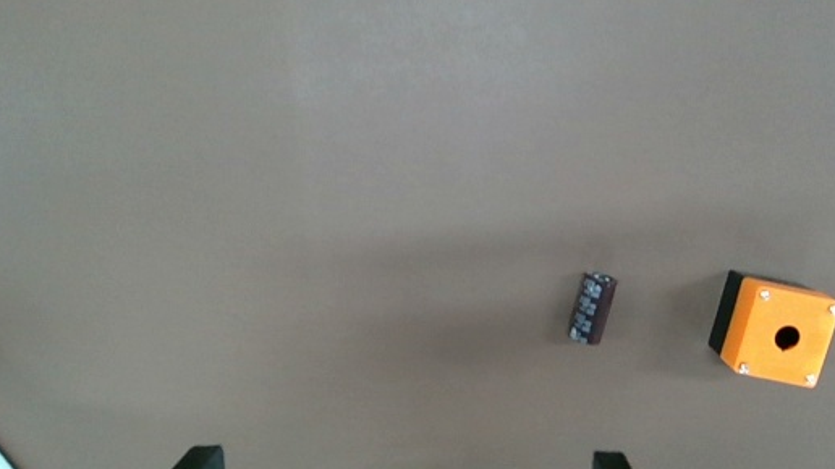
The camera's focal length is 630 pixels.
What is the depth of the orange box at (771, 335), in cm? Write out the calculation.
Actual size ≈ 8.3 cm
Edge pixels: (760, 377), (786, 283)
Apparent size = √((786 − 760)² + (377 − 283)²) = 98 px
Distance from the camera = focal length × actual size ÷ apparent size = 630 × 8.3 ÷ 98 = 53.4 cm
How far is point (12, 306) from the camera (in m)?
0.61
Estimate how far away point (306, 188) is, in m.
0.58
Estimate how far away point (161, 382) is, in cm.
61.7
